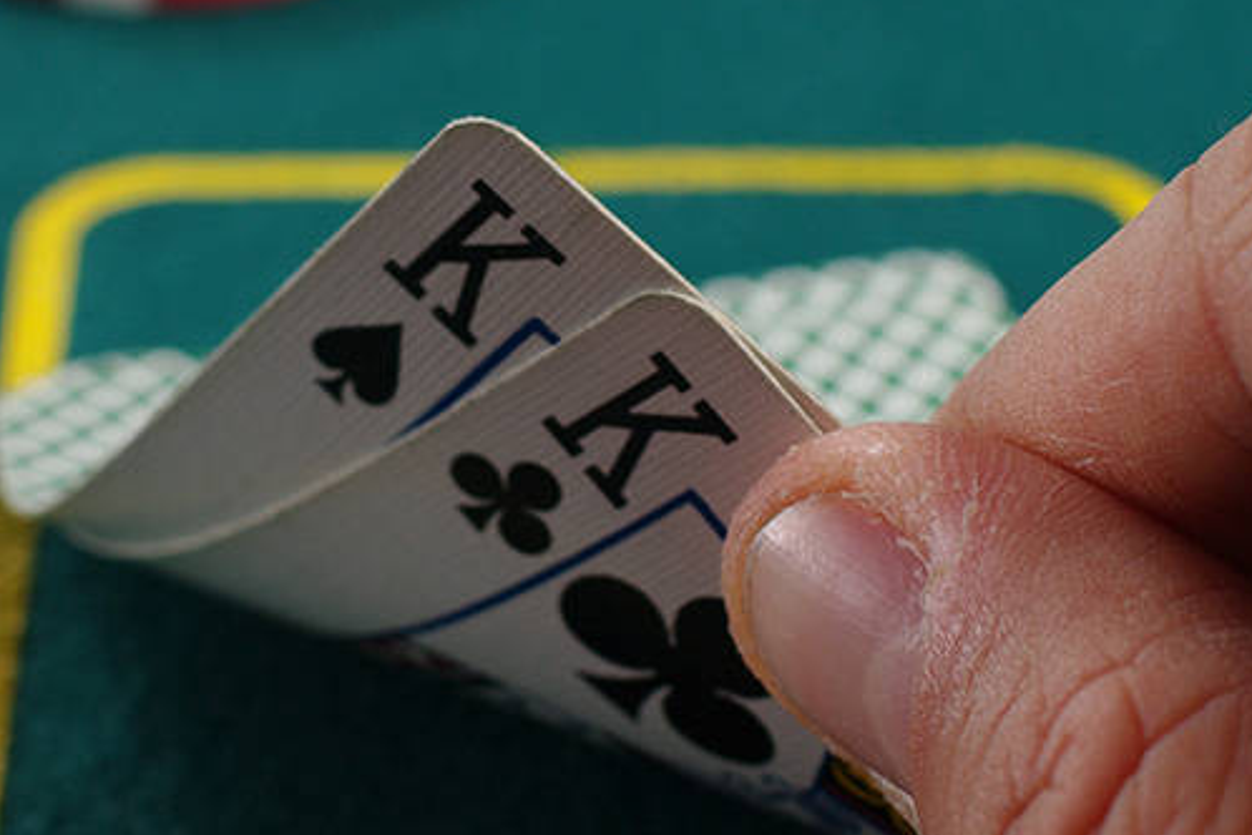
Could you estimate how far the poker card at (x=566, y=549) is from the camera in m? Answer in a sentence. I'd say 0.211 m.
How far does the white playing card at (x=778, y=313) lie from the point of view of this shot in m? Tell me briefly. About 0.243 m.
